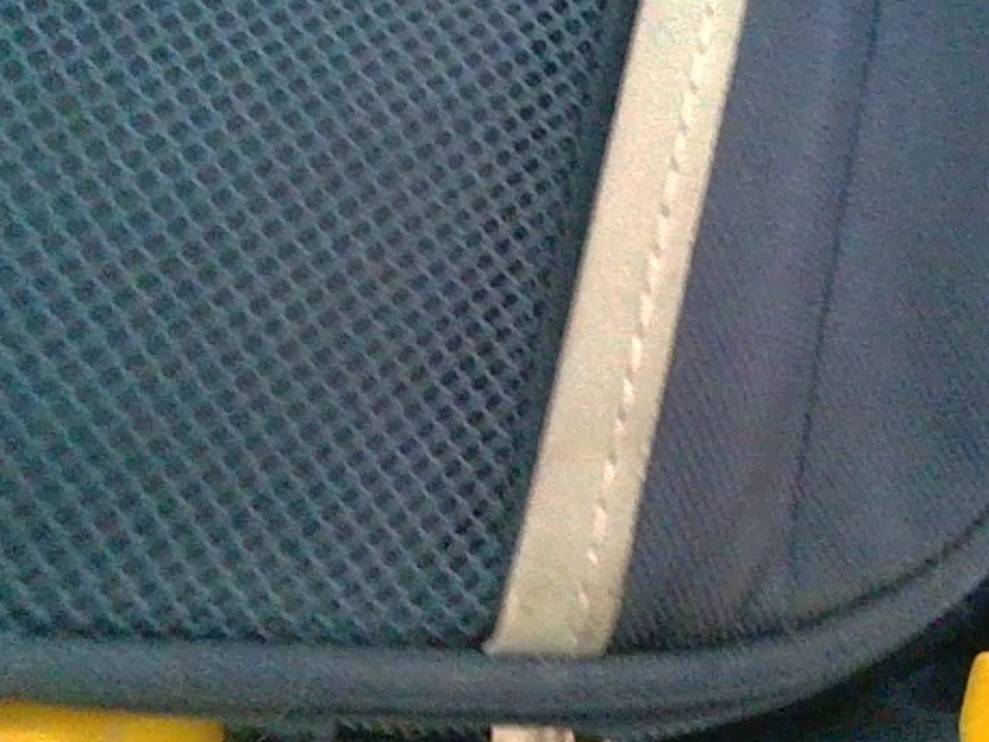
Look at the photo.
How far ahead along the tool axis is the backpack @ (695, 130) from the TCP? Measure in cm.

1.7 cm.

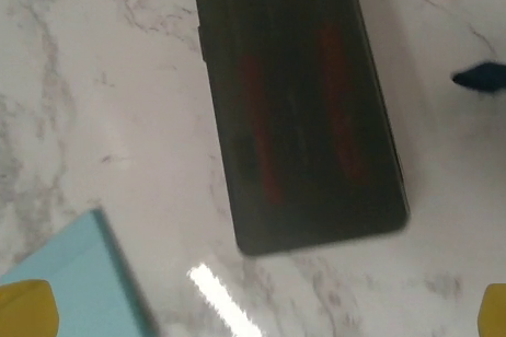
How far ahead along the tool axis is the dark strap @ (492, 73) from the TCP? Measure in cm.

9.0 cm.

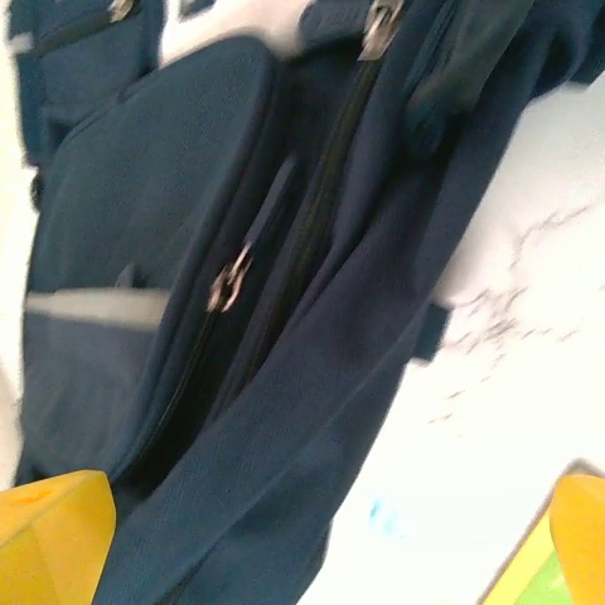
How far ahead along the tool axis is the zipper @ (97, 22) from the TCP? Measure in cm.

19.9 cm.

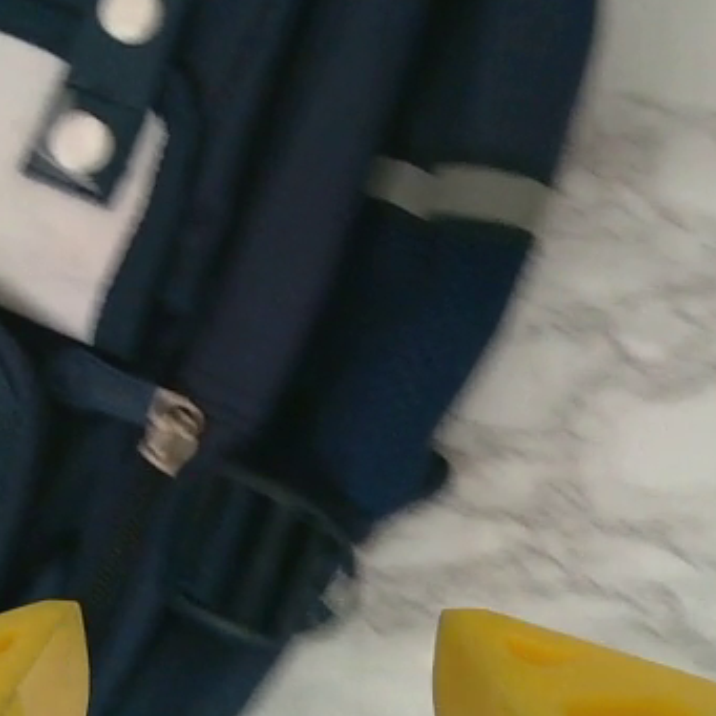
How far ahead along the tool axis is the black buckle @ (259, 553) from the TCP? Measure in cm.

5.9 cm.

